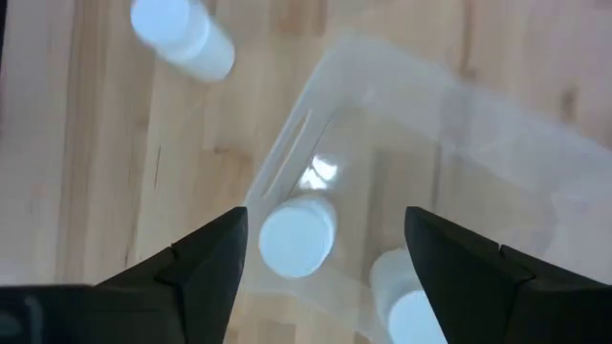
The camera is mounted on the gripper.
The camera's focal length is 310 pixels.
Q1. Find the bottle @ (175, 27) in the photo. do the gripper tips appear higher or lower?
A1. lower

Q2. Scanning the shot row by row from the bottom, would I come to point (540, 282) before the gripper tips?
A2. yes

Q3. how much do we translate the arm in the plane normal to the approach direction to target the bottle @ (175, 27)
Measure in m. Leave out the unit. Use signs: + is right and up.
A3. [-0.085, +0.070]

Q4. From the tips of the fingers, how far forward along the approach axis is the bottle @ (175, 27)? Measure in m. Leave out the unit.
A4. 0.100

